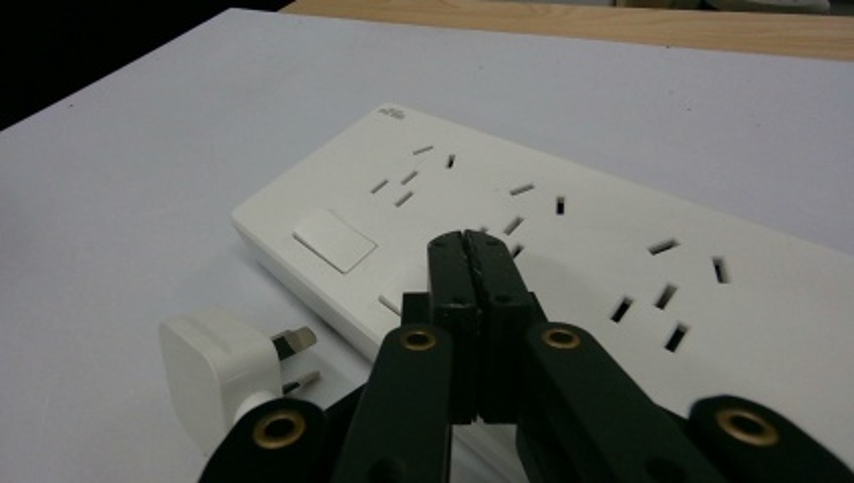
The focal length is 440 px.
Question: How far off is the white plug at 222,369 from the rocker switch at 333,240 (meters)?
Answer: 0.05 m.

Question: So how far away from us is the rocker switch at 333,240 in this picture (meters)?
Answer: 0.14 m.

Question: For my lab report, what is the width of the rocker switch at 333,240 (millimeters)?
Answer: 15 mm.

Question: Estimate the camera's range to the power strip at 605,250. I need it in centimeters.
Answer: 12 cm.

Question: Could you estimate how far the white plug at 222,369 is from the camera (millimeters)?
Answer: 101 mm.

